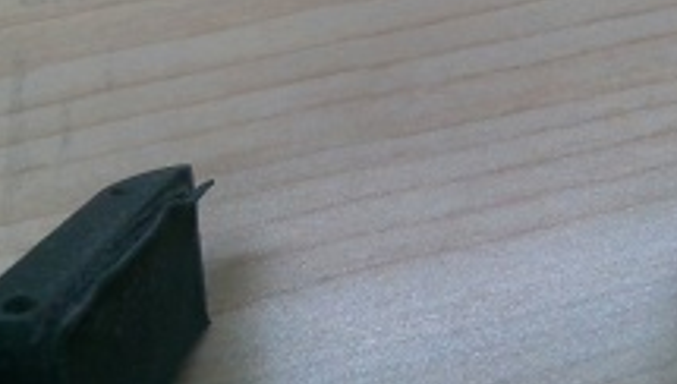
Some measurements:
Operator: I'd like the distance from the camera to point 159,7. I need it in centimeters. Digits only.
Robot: 13.5
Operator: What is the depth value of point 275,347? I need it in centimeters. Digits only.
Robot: 10.5
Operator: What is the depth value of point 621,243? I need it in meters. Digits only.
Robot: 0.106
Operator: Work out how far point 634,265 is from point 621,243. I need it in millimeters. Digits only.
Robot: 4
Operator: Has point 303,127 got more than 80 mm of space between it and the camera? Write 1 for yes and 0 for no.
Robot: 1
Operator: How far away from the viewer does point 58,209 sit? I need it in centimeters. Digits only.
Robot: 11.9
